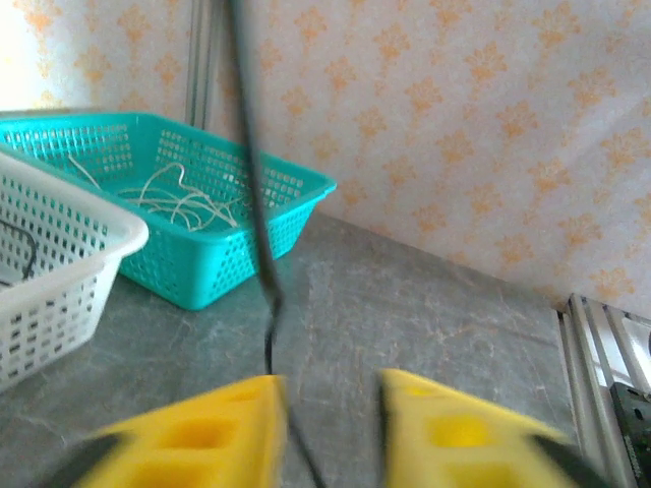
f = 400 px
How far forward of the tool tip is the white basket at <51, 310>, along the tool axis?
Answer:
141 mm in the pointing direction.
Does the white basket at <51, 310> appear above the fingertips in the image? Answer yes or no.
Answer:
Yes.
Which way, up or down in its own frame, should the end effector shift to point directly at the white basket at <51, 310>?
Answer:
Move down.
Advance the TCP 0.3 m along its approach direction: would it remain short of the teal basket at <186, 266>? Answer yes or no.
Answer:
no
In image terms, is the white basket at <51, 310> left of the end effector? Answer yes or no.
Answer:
yes
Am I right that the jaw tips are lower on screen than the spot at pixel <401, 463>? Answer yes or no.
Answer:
No.
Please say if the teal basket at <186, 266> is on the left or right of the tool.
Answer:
My answer: left.
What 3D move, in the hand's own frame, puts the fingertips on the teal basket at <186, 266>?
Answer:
Move 120 mm to the left, 95 mm down and 231 mm forward.
